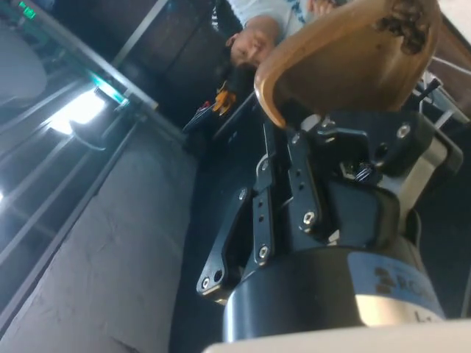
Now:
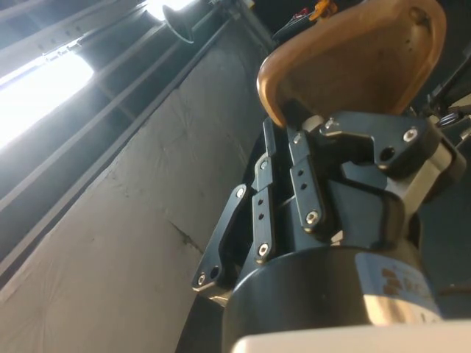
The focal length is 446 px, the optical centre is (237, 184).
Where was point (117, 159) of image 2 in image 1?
[41, 281]
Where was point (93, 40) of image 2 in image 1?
[1, 164]
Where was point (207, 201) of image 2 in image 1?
[148, 304]
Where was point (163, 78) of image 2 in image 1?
[80, 188]
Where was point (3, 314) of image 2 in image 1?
out of view
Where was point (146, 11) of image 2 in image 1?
[50, 128]
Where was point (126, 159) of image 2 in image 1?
[51, 279]
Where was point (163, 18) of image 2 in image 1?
[70, 132]
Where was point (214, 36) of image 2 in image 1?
[125, 139]
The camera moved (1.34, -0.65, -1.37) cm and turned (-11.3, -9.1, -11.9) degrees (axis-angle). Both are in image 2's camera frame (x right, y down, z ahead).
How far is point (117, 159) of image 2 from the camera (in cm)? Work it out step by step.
In image 1: (41, 281)
Lens distortion: small
Corrected for the turn = (41, 281) rotated by (11.3, 9.1, 11.9) degrees = (117, 157)
Parallax in y = 157 - 159 = -2 px, too small to triangulate
Depth by eye ~ 217.2 cm
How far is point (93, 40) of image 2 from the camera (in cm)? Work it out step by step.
In image 1: (1, 164)
Lens distortion: small
Corrected for the turn = (1, 164) rotated by (11.3, 9.1, 11.9) degrees = (96, 38)
Parallax in x = 96 - 93 = 3 px, too small to triangulate
Depth by eye ~ 235.4 cm
